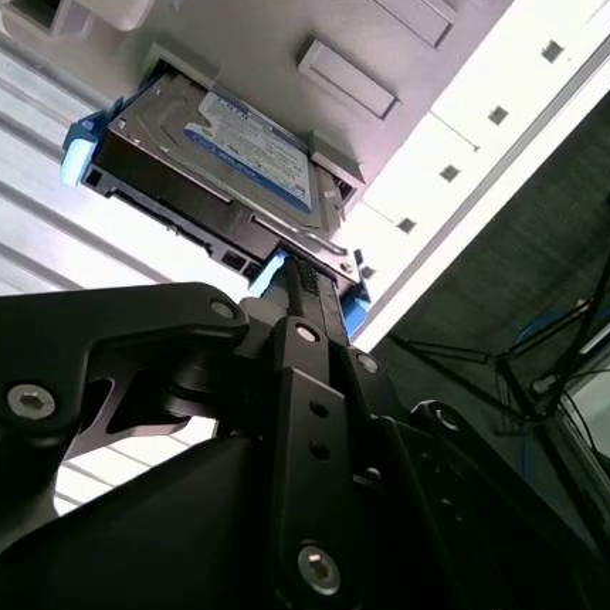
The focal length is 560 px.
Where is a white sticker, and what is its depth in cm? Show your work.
Position in the image: (239, 134)
Edge pixels: (201, 111), (310, 182)
Size in the image = √((310 - 201)² + (182 - 111)²) = 130 px
Actual size ≈ 5.7 cm
Depth = focal length × actual size / size in the image = 560 × 5.7 / 130 = 24.6 cm
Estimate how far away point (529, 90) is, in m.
0.307
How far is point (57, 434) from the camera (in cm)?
7.2
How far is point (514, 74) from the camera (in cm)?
30.3
